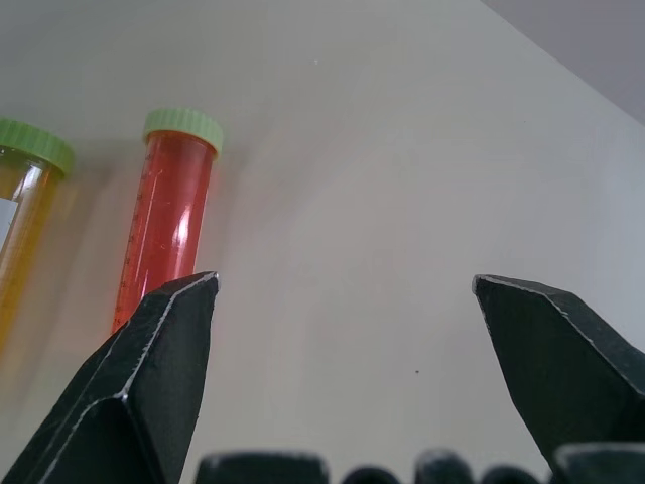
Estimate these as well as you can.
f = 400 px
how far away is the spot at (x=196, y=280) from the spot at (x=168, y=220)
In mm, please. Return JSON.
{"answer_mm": 84}
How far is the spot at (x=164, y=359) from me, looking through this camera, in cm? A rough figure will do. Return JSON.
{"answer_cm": 7}
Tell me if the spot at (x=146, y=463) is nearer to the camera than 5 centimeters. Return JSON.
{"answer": false}
